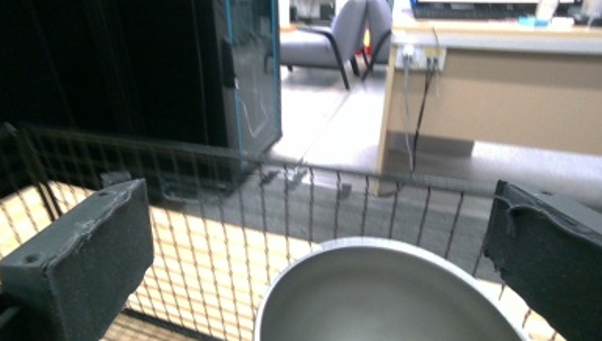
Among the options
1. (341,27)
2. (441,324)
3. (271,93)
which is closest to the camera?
(441,324)

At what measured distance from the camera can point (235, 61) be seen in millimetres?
1391

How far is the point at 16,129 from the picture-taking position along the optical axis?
0.665 feet

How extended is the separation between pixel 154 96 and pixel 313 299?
1.348 meters

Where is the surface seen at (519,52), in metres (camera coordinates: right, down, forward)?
(0.738, -0.399, 1.166)

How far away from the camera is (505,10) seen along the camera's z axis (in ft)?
4.710

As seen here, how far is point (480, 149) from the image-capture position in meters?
2.022

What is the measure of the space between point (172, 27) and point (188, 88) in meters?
0.216

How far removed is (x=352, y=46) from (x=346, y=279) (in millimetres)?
3216

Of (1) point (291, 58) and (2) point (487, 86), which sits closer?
(2) point (487, 86)

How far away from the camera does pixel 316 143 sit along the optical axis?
205.6cm

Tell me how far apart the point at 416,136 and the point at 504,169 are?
769 mm

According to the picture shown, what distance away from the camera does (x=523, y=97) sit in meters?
1.228

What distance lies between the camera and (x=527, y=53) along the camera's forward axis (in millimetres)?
1162

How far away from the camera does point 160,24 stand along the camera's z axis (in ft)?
3.799

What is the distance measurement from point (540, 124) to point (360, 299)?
4.627 ft

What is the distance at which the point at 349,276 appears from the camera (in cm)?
14.4

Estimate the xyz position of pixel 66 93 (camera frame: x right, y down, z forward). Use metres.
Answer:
(-0.800, -0.264, 1.120)

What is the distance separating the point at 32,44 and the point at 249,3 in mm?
805

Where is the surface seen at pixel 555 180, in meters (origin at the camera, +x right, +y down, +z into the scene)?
(1.277, 0.051, 1.742)

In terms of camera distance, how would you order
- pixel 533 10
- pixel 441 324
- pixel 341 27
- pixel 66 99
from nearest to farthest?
pixel 441 324
pixel 66 99
pixel 533 10
pixel 341 27

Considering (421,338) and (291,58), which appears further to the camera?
(291,58)
